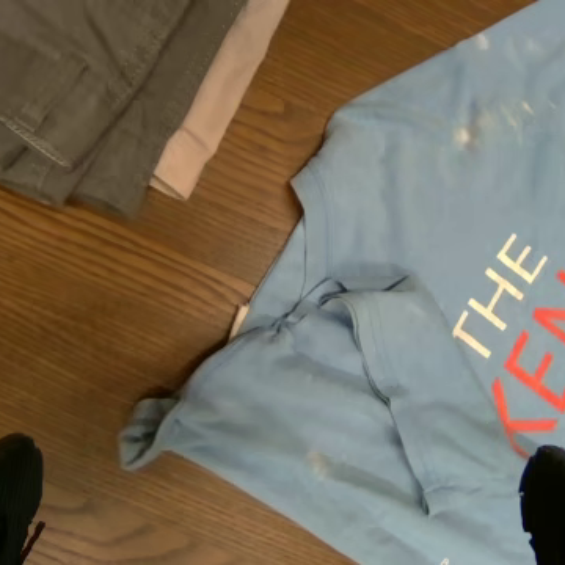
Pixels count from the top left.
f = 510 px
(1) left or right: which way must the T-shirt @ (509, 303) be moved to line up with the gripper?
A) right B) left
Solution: B
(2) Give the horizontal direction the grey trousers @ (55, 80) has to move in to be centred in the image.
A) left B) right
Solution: B
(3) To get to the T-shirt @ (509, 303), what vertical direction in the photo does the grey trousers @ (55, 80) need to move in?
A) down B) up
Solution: A
